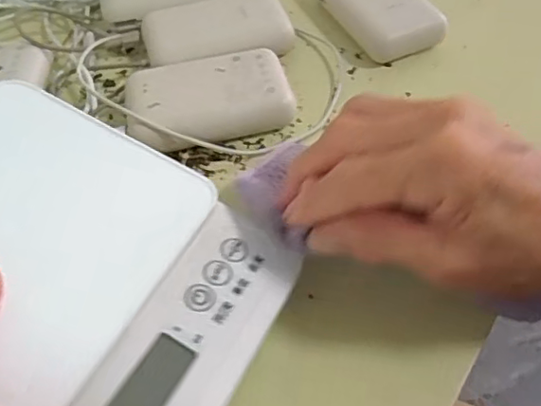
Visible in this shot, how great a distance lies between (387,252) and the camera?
233 millimetres

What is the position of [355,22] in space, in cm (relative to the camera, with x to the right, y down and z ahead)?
(6.4, -13.4, 40.5)

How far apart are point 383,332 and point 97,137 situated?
167 mm

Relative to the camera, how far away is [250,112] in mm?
347

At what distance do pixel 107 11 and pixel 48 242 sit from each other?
0.251 m

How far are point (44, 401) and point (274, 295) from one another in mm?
101

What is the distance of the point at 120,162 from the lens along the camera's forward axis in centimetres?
26.7

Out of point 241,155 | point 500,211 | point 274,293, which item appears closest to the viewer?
point 500,211

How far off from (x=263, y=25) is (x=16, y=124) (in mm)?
192

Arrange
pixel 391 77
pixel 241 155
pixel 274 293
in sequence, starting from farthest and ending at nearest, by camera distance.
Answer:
pixel 391 77, pixel 241 155, pixel 274 293

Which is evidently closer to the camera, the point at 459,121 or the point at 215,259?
the point at 459,121

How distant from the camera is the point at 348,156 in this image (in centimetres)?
23.6

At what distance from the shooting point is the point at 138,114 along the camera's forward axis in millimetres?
340

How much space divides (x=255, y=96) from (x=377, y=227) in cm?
14.8

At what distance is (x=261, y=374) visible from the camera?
0.884 ft

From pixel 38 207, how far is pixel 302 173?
113 millimetres

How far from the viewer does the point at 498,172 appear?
0.680 feet

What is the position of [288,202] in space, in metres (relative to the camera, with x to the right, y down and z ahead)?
(0.009, -0.001, 0.264)

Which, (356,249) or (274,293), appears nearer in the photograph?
(356,249)

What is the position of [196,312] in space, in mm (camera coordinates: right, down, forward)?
(-30, 44, 252)

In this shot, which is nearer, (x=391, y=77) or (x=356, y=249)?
(x=356, y=249)

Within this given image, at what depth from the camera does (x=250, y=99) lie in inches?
13.62

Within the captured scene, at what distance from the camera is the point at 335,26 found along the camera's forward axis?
41.7 cm
